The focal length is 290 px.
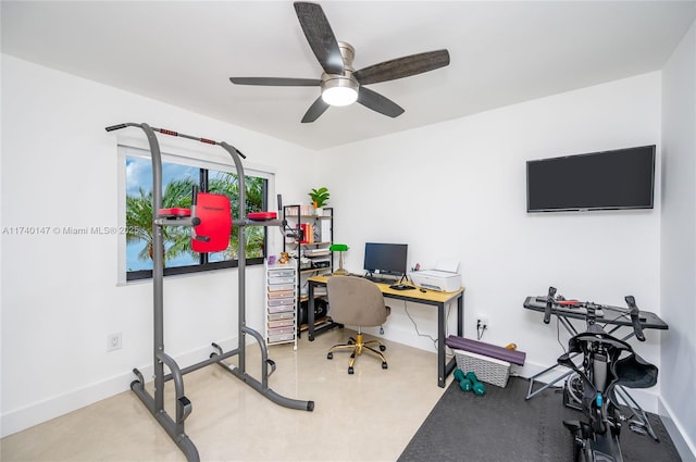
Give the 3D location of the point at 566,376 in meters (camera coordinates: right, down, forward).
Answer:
(1.69, 1.13, 2.22)

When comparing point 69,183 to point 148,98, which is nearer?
point 69,183

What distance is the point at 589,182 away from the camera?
2168mm

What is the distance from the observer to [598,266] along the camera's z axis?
2229 millimetres

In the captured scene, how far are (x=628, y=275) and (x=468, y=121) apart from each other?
1.80 metres

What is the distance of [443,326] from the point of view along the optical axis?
2.38 metres

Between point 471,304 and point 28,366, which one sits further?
point 471,304

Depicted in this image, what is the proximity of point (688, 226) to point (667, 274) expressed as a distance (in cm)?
47

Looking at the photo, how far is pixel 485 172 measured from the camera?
2.73 metres

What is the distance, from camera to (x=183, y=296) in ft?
8.77

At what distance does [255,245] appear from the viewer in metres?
3.38

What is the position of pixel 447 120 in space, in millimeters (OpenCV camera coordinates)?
(1014, -1130, 2928)

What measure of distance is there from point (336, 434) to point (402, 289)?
4.32 feet

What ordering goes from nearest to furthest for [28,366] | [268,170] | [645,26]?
[645,26]
[28,366]
[268,170]

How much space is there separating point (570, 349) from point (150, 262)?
318 centimetres

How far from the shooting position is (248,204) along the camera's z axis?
10.8 feet

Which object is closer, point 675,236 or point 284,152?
point 675,236

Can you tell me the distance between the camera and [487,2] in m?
1.40

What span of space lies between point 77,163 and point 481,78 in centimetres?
301

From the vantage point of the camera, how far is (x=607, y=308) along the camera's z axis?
6.79 feet

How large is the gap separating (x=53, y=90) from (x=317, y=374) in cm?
290

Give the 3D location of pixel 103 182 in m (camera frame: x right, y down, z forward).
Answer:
(-1.87, -0.37, 2.20)

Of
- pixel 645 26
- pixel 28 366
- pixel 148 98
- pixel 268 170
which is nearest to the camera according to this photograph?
pixel 645 26
